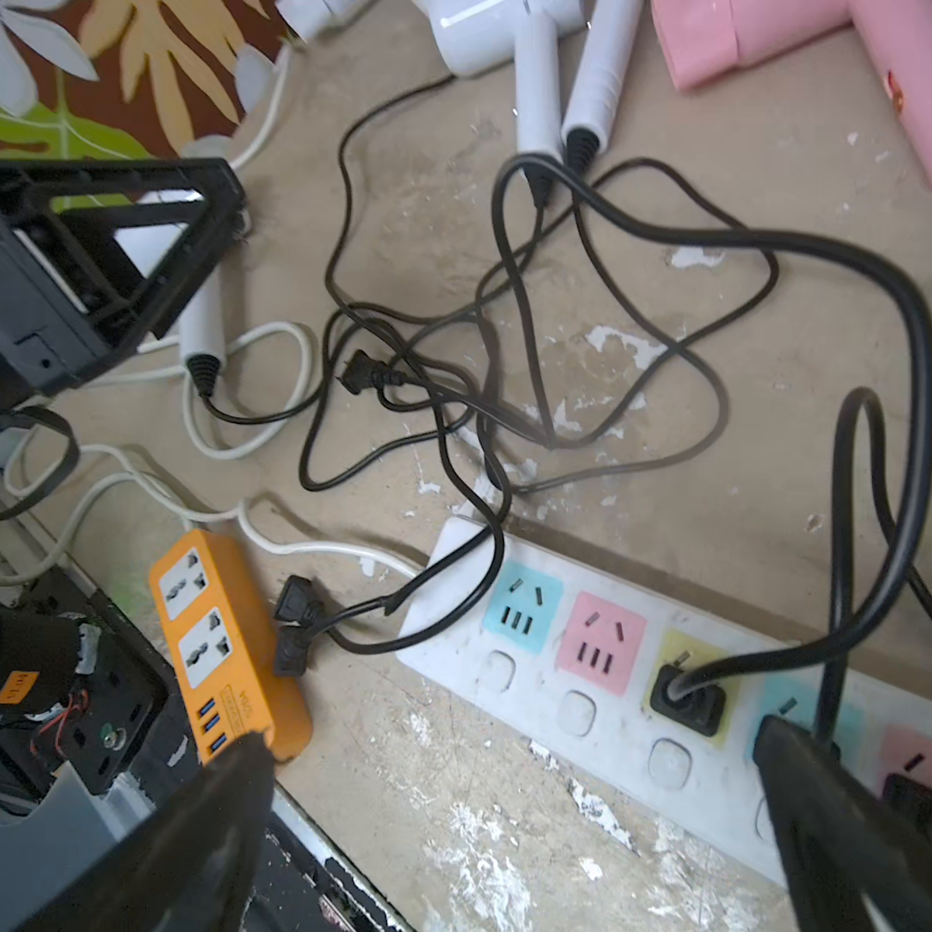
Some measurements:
How much lateral travel brings the tool tip in line with the long white power strip?
Right by 1.8 cm.
